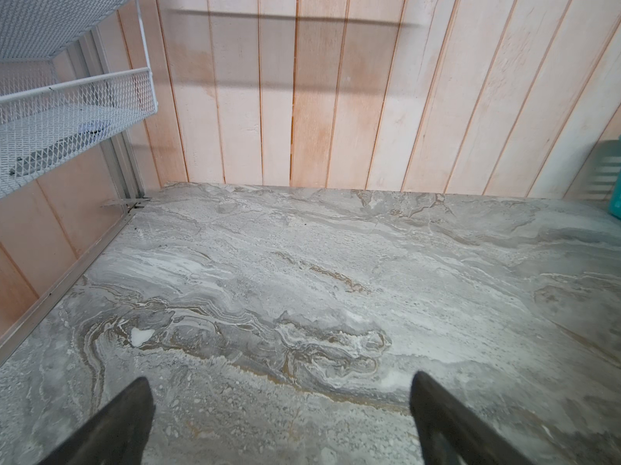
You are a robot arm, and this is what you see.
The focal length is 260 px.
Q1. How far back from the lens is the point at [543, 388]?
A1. 22.8 centimeters

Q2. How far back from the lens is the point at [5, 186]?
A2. 15.1 centimeters

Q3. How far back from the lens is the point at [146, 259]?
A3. 29.1 centimeters

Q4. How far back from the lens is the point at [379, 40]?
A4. 38.4 centimeters

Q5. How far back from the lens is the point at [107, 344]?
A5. 20.6 centimeters

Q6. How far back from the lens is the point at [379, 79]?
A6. 40.8 centimeters

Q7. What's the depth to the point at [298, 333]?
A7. 23.6 centimeters

